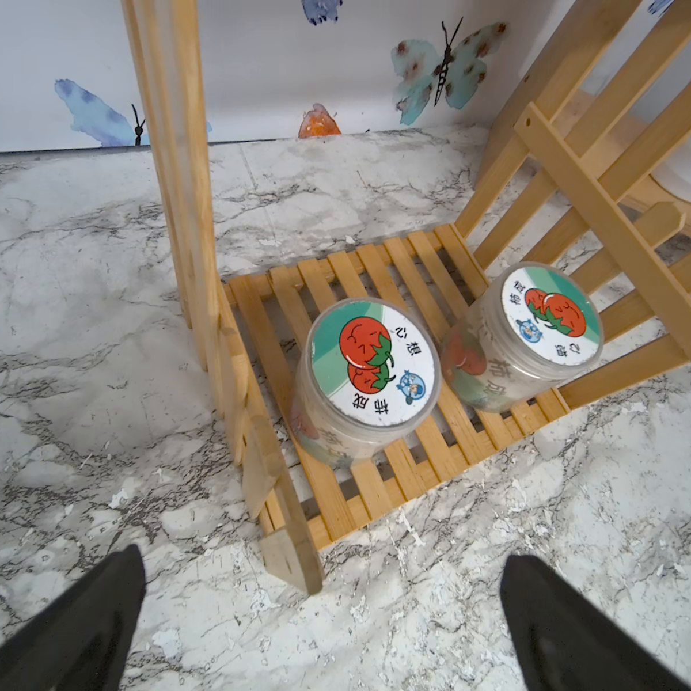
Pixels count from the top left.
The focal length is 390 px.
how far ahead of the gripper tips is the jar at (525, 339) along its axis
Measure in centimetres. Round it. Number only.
17
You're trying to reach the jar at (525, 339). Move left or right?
right
